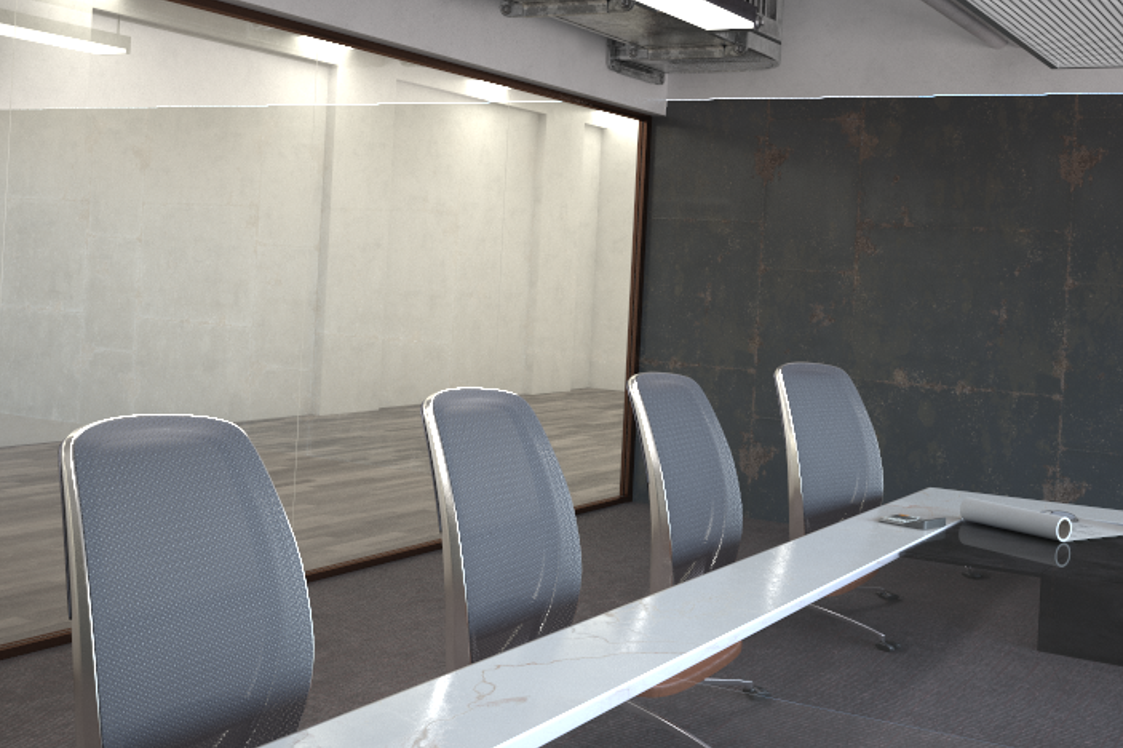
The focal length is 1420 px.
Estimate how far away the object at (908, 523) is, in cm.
417.4
